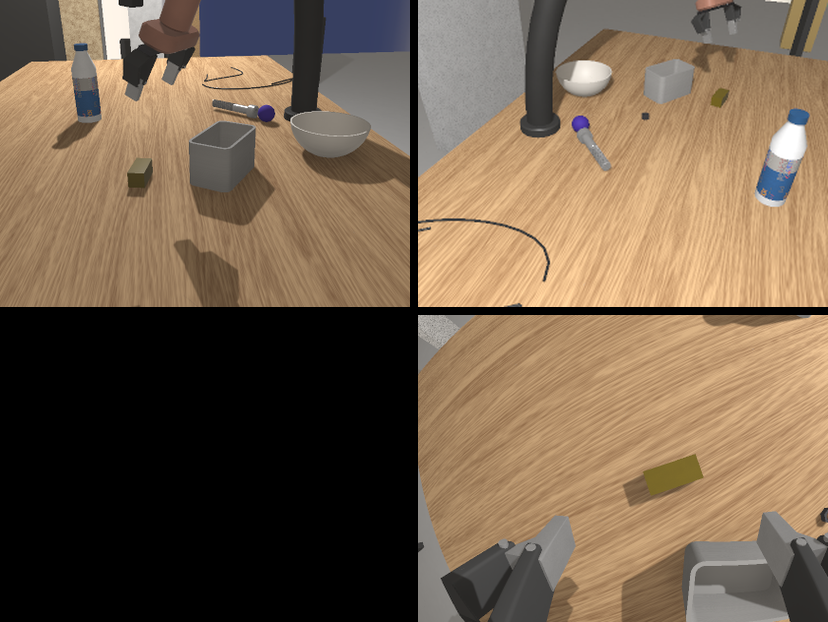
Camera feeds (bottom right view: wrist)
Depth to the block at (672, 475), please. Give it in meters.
0.24
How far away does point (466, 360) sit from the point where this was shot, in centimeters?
35
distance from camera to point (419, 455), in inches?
14
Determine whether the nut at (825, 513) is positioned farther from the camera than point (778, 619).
yes
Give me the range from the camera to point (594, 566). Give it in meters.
0.28
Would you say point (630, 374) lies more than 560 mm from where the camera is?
no
